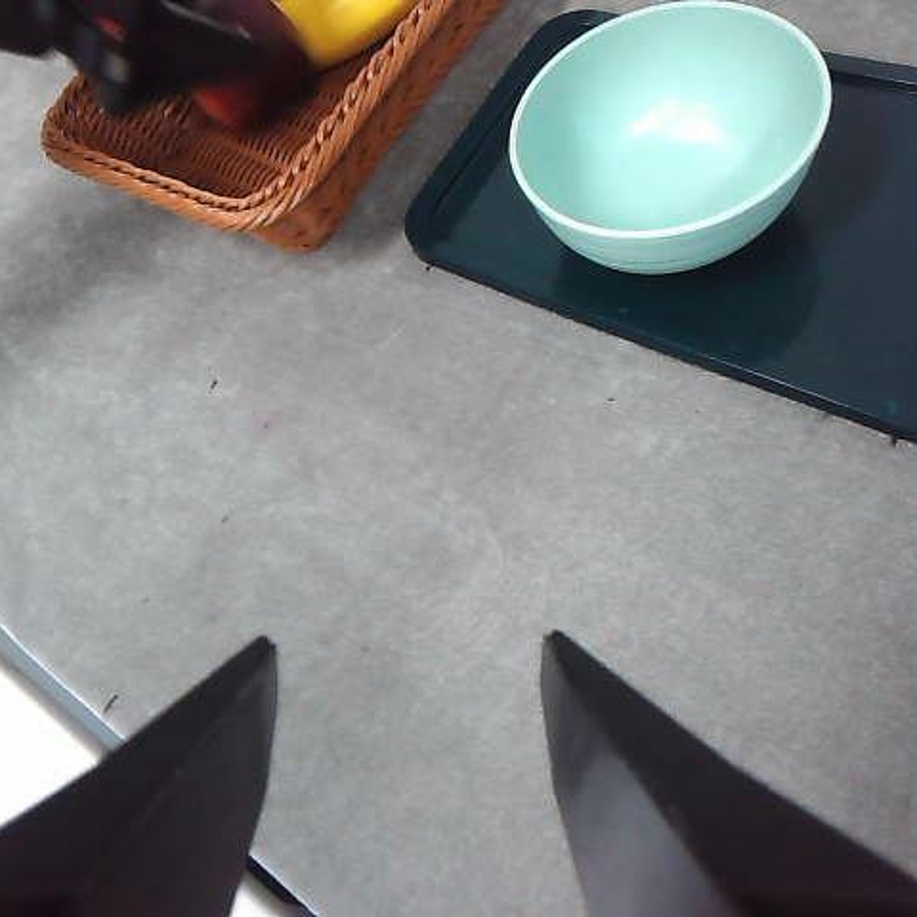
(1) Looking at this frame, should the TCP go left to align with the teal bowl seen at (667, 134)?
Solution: No
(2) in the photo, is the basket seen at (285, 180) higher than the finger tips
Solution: Yes.
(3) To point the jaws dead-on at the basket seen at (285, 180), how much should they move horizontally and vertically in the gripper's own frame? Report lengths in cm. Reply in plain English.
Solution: The in-plane displacement from the gripper axis to the basket seen at (285, 180) amounts to 5.4 centimetres left and 4.7 centimetres up.
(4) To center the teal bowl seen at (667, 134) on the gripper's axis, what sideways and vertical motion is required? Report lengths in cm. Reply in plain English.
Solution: The in-plane displacement from the gripper axis to the teal bowl seen at (667, 134) amounts to 11.8 centimetres right and 6.6 centimetres up.
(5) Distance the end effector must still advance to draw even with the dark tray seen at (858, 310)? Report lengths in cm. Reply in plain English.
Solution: The dark tray seen at (858, 310) lies ahead of the gripper tips, along the gripper axis, by 22.8 centimetres.
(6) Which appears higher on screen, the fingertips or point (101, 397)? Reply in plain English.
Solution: In the picture, point (101, 397) appears higher than the fingertips.
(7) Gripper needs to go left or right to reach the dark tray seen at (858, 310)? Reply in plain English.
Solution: For alignment with the dark tray seen at (858, 310), the direction of travel is right.
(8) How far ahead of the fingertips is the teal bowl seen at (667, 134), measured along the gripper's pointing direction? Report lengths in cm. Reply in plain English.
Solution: In the gripper's forward direction, the gap from the tips to the teal bowl seen at (667, 134) measures 31.2 centimetres.
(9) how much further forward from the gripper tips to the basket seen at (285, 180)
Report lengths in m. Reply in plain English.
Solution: To be level with the basket seen at (285, 180), the gripper must still advance 0.305 metres.
